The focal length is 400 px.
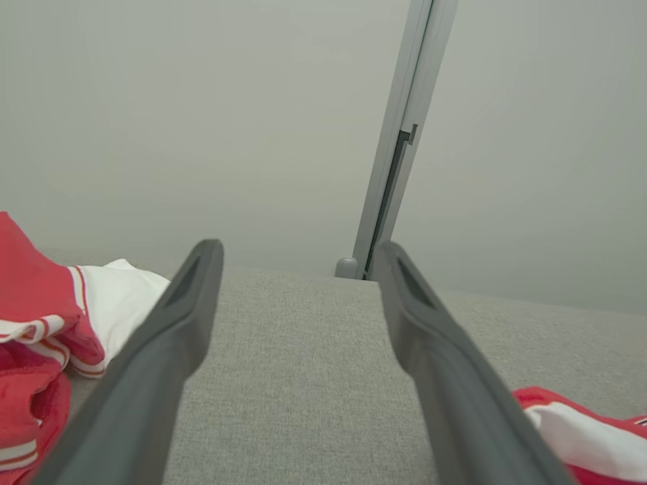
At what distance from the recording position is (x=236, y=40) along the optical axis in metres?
0.593

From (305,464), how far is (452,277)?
2.042ft

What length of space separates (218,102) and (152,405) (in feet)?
2.084

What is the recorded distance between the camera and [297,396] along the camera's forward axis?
11.05 inches

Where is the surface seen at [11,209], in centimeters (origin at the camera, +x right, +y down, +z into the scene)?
(-56.1, -5.8, 68.9)

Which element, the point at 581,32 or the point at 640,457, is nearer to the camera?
the point at 640,457

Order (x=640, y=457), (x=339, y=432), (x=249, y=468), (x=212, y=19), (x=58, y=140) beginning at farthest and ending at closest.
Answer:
(x=58, y=140) > (x=212, y=19) > (x=339, y=432) > (x=249, y=468) > (x=640, y=457)

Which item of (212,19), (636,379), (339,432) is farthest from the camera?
(212,19)

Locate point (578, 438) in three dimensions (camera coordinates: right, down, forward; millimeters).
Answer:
(115, 88, 183)

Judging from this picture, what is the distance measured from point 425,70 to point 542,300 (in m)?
0.520

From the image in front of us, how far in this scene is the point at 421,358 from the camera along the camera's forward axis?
7.8 cm

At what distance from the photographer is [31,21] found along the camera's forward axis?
563 millimetres

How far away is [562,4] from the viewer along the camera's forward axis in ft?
1.939

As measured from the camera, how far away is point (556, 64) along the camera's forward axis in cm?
62.8

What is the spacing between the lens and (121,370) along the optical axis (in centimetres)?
6.7

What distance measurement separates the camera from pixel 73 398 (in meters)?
0.249

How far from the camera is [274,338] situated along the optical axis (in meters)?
0.334

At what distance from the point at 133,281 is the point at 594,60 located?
0.737 metres

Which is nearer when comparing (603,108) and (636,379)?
(636,379)

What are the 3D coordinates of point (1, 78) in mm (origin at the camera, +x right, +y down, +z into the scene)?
(-512, -261, 595)

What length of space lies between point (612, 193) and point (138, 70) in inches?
33.14

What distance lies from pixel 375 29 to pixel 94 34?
429 millimetres
